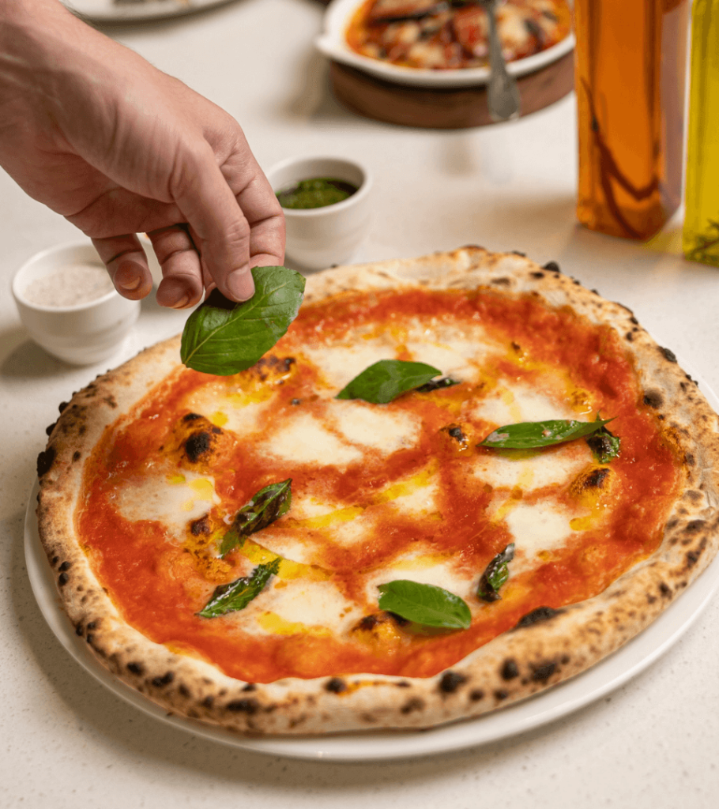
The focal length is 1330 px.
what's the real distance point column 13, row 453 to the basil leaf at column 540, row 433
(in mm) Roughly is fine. About 285 mm
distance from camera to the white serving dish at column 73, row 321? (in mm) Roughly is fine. About 723 mm
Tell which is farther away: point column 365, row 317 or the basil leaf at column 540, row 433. Point column 365, row 317
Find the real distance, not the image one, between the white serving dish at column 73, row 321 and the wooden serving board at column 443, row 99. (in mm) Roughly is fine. About 353 mm
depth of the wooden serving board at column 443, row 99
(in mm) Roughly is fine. About 945 mm
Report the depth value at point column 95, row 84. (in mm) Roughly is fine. About 584 mm
